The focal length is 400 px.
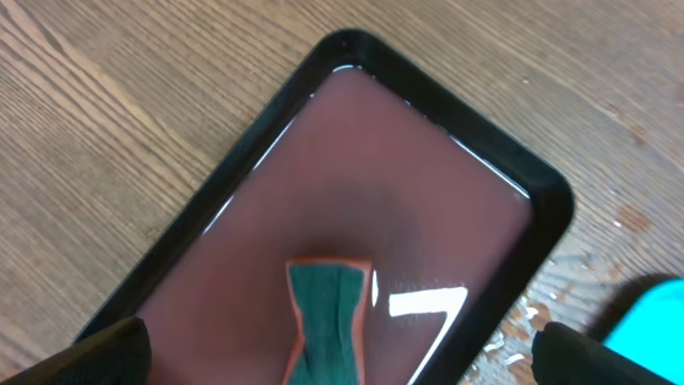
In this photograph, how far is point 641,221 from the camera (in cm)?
27.8

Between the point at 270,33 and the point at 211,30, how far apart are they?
4.3cm

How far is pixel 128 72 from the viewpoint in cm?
28.4

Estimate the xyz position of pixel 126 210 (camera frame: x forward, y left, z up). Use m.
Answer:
(0.270, 0.146, -0.012)

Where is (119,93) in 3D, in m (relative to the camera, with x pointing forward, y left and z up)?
(0.281, 0.157, 0.070)

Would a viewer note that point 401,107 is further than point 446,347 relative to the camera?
Yes

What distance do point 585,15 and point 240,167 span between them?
278 millimetres

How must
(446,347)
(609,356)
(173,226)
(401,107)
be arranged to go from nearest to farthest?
(609,356)
(173,226)
(446,347)
(401,107)

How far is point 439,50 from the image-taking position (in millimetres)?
292

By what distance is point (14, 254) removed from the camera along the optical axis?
265mm

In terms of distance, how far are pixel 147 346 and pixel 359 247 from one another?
0.594 ft

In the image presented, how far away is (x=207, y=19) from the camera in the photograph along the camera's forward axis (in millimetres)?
291

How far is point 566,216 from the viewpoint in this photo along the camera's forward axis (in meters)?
0.236

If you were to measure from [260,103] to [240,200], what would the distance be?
70 mm

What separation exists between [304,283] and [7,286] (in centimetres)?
20.2

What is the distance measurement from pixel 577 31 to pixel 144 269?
344 millimetres

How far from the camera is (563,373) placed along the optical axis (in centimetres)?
8.3

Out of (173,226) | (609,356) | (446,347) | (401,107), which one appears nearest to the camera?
(609,356)

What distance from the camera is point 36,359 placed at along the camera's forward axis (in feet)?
0.838

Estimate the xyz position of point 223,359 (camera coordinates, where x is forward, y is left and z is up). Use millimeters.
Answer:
(254, 76, -108)

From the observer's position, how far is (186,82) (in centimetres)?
28.4

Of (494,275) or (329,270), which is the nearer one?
(329,270)
